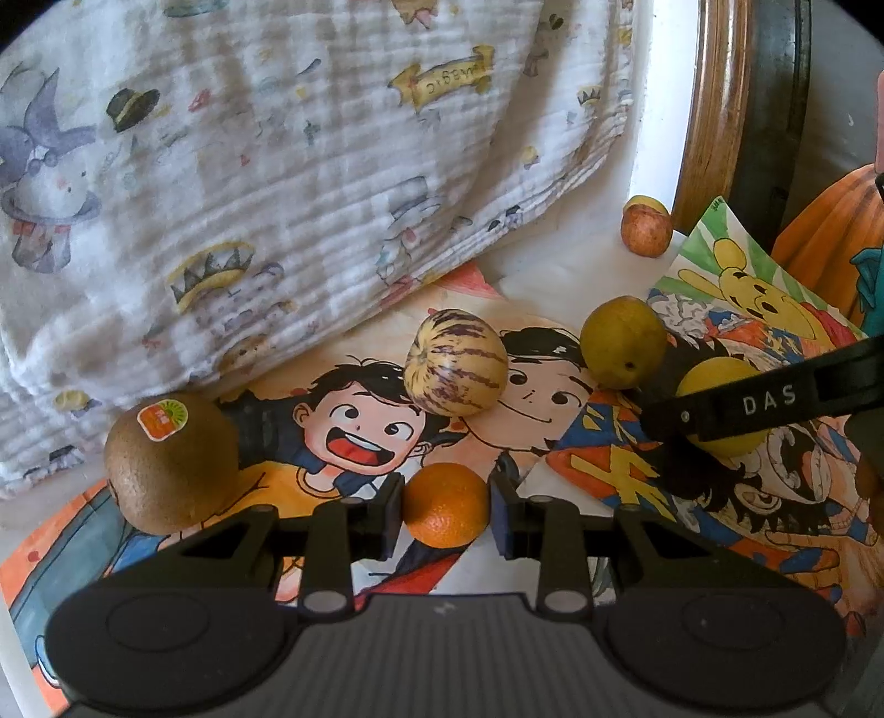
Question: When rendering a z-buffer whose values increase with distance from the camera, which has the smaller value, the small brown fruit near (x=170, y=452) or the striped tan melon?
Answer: the small brown fruit

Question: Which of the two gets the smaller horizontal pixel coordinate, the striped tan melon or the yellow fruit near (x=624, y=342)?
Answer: the striped tan melon

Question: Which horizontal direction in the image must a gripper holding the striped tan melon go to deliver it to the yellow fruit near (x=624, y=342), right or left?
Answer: right

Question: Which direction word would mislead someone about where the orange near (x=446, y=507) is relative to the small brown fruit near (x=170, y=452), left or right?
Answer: left

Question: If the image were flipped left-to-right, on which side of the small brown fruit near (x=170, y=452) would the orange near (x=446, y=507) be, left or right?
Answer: left

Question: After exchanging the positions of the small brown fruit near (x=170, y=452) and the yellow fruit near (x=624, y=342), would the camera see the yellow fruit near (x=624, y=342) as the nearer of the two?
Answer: yes

